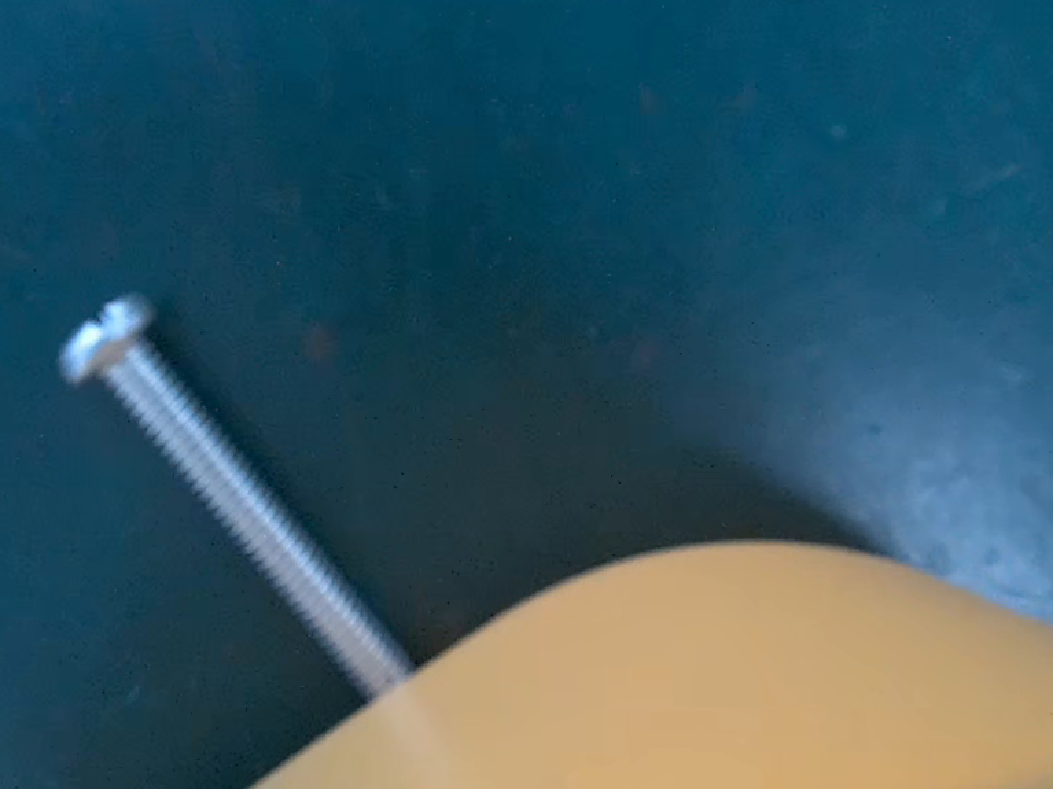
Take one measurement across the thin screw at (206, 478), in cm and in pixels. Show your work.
Real size ~ 4.1 cm
Opposite edges: (92, 321), (362, 692)
Apparent size = sqrt((362 - 92)**2 + (692 - 321)**2) = 459 px
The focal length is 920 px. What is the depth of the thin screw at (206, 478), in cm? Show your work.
Distance = focal length * real size / apparent size = 920 * 4.1 / 459 = 8.2 cm
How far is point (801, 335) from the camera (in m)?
0.083
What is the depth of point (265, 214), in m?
0.081
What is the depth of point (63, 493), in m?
0.086
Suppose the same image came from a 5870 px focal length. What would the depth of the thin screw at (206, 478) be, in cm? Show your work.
Distance = focal length * real size / apparent size = 5870 * 4.1 / 459 = 52.4 cm
